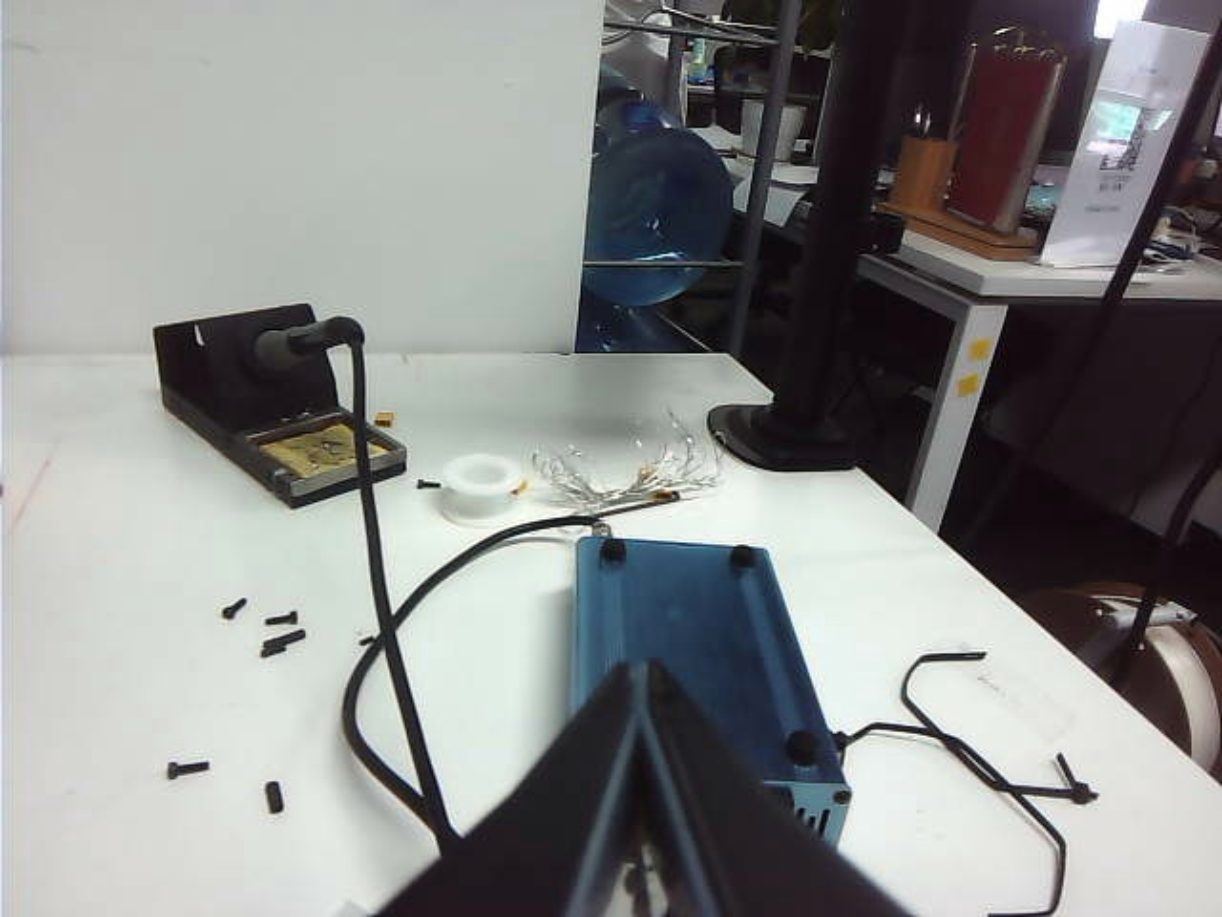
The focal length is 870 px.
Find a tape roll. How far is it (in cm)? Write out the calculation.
Pixel: (482, 482)
Endpoints: (443, 489), (516, 489)
Size in the image = 516 - 443 = 73 px
Actual size ≈ 3.9 cm
Depth = focal length * actual size / size in the image = 870 * 3.9 / 73 = 46.5 cm
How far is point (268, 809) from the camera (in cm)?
29.2
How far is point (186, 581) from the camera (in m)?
0.389
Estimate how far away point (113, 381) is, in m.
0.559
